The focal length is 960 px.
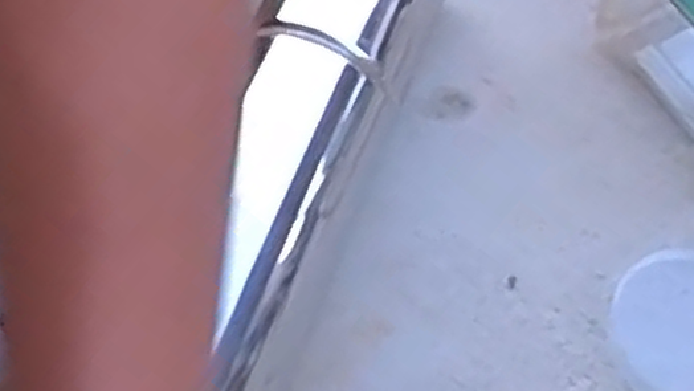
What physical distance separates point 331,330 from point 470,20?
0.22m

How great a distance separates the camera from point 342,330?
46.8 centimetres

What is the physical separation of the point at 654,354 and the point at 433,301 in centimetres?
11.1

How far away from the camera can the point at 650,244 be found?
0.49 m

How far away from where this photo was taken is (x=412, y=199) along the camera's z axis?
0.51 metres

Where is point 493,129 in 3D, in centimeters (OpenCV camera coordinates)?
(8.4, -3.8, 54.2)

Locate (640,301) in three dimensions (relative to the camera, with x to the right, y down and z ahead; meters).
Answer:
(0.148, 0.053, 0.477)

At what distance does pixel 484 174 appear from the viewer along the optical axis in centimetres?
52.4

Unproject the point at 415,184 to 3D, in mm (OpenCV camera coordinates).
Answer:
(37, -6, 518)

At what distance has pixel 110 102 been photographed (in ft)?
0.78

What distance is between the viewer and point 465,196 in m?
0.52

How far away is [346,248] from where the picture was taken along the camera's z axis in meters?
0.49

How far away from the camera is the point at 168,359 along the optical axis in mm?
239

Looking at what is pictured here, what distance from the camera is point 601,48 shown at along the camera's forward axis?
21.95 inches
